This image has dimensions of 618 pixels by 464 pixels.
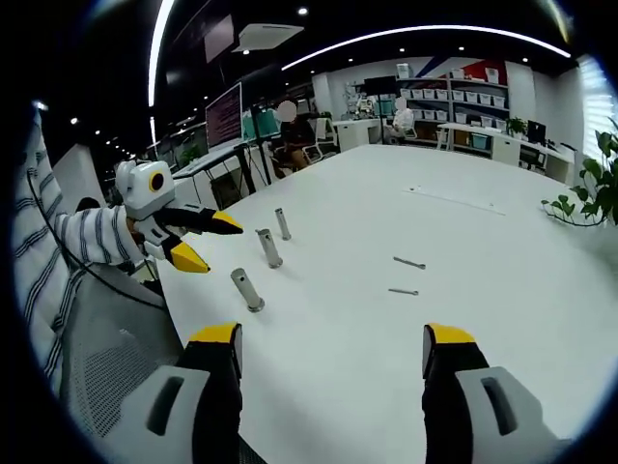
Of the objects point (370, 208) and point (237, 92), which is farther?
point (237, 92)

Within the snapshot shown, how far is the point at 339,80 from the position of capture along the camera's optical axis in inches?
189.21

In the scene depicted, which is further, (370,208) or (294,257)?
(370,208)

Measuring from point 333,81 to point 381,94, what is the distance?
301.0 cm

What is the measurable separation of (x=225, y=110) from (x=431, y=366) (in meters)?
0.924

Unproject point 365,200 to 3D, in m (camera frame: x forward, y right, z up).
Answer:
(0.479, 0.103, 0.088)

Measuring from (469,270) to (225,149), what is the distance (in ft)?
2.572

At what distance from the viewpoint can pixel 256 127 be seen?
1.626 meters

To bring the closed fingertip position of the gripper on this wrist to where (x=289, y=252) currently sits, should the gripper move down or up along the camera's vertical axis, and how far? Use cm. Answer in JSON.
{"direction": "up", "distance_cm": 3.4}

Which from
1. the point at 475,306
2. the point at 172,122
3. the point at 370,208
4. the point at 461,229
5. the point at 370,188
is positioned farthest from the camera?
the point at 172,122

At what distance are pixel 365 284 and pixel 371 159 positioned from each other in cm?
66.3

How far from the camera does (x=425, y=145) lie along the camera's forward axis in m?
4.019

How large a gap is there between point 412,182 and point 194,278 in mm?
598

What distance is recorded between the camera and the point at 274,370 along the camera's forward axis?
184mm

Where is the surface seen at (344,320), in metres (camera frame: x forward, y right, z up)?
(0.228, 0.026, -0.098)

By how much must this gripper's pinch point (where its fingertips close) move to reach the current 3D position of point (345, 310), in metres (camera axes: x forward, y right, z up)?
(0.114, 0.024, -0.028)

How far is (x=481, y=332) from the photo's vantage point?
16.4 cm

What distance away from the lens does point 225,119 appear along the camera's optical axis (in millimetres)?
663

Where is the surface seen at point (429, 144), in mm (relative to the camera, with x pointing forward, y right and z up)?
(4003, 2514, 2178)

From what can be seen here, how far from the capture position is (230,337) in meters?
0.082

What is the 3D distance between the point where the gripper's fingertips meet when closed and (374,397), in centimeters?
10.1

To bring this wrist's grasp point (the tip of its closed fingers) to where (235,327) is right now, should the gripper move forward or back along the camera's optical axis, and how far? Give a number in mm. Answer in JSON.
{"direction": "back", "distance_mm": 35}

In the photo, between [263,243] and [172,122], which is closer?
[263,243]

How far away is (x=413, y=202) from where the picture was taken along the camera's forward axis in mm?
437

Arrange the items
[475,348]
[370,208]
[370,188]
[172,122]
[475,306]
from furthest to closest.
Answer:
[172,122]
[370,188]
[370,208]
[475,306]
[475,348]

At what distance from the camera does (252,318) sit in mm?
250

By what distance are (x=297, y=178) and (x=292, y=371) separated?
0.653 m
